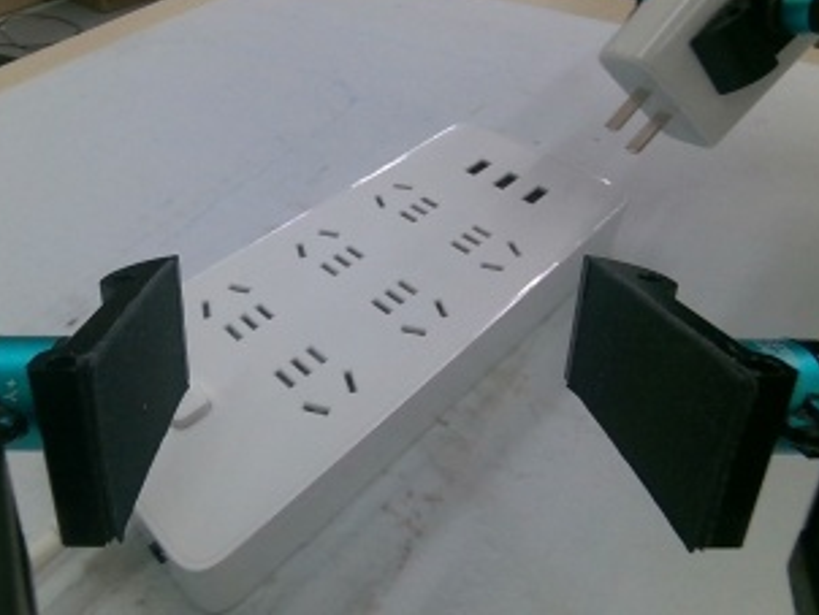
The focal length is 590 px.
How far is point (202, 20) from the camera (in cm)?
46.1
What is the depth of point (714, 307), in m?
0.232
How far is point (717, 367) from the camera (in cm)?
7.2
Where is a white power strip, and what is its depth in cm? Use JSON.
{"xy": [356, 318], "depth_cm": 19.2}
